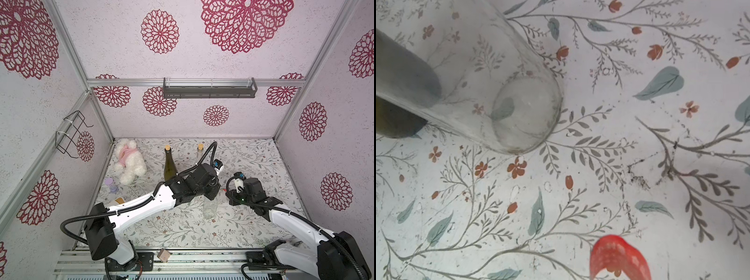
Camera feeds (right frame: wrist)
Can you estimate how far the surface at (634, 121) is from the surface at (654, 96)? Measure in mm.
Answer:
~21 mm
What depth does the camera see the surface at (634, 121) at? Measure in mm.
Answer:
Somewhere near 206 mm.
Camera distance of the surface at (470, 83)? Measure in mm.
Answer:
The surface at (470, 83) sits about 176 mm away.
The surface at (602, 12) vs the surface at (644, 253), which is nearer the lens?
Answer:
The surface at (644, 253), it seems.
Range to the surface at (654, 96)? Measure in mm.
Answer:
The surface at (654, 96) sits about 204 mm away.
